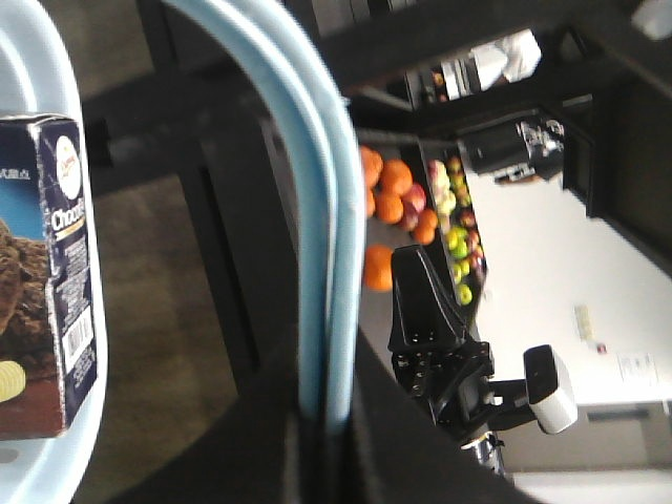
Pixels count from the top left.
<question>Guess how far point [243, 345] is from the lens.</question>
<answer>Approximately 79.7 centimetres</answer>
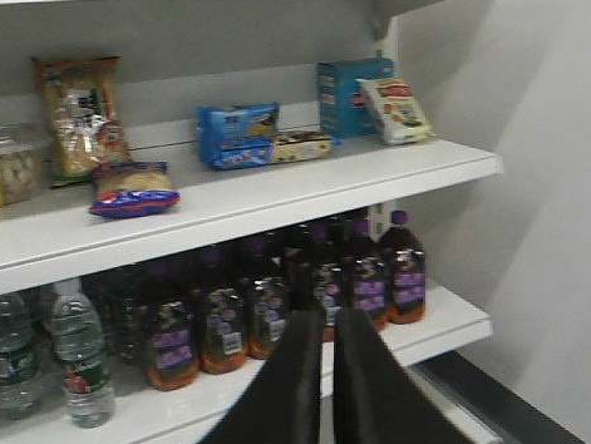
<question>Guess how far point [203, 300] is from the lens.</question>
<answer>Approximately 96.6 centimetres</answer>
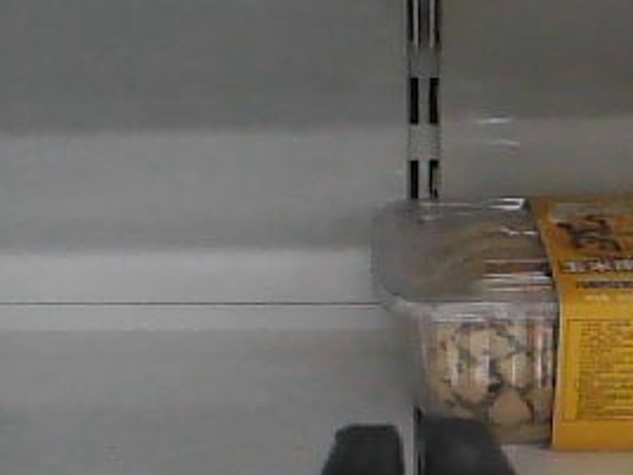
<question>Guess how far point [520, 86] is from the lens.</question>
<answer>Approximately 65.1 centimetres</answer>
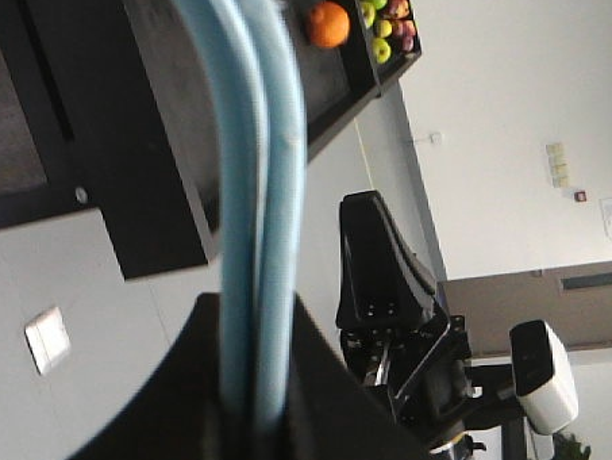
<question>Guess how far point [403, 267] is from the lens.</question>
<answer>Approximately 39.6 centimetres</answer>
